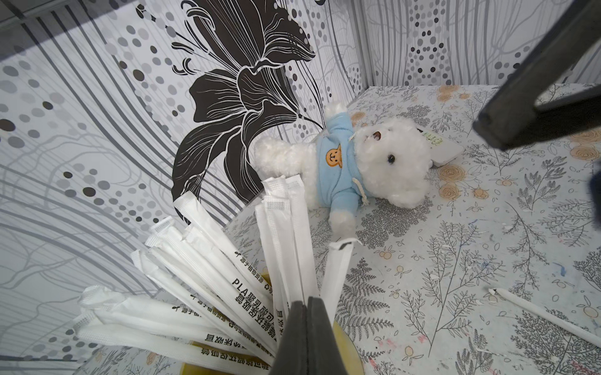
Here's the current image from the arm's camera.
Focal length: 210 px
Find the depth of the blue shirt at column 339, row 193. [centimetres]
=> 35
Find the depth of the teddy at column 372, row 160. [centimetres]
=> 32
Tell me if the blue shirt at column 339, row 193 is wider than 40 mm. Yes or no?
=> Yes.
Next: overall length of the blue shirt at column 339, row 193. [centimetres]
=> 16
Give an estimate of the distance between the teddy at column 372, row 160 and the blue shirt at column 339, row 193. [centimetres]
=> 7
